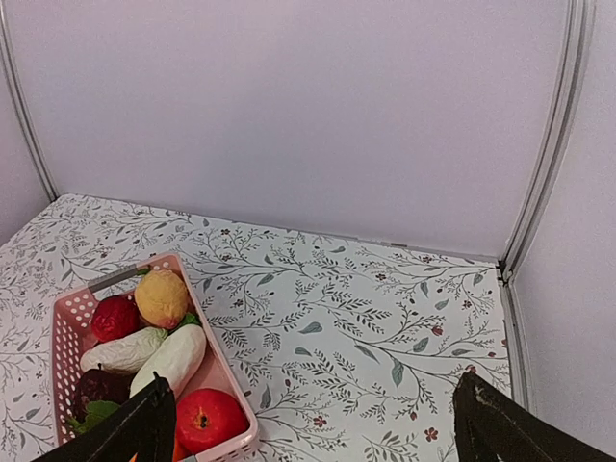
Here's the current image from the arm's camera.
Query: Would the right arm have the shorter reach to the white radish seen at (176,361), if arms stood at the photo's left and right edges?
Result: No.
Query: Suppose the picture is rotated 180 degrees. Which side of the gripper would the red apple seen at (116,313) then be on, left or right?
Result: Right.
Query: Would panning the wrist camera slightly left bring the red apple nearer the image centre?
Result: Yes.
